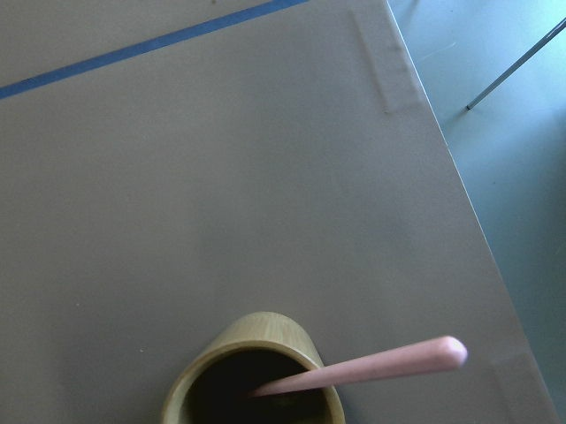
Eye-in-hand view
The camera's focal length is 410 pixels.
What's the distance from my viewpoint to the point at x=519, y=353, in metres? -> 0.315
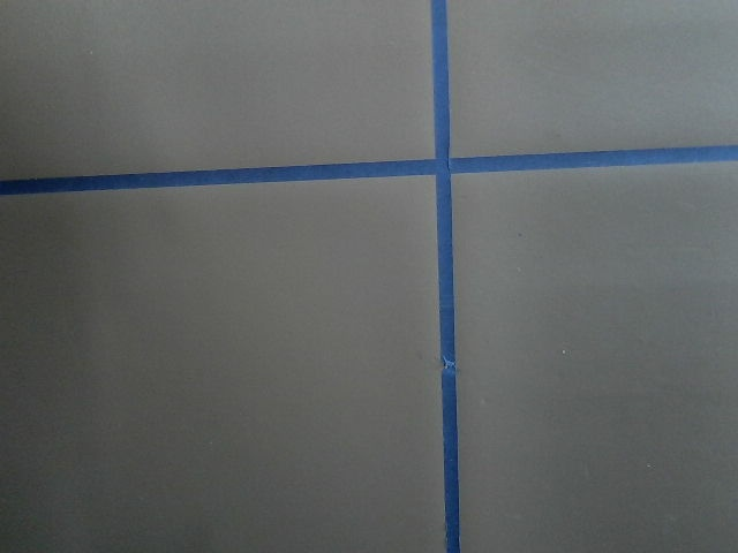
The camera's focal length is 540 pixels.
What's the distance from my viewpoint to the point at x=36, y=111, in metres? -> 0.365
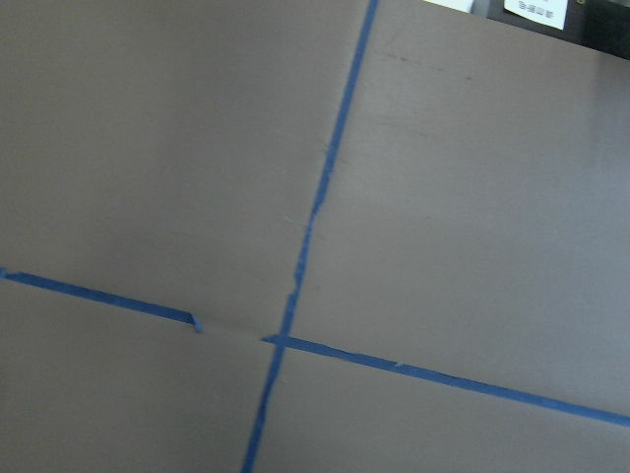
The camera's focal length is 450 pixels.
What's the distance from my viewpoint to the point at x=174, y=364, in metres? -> 0.428
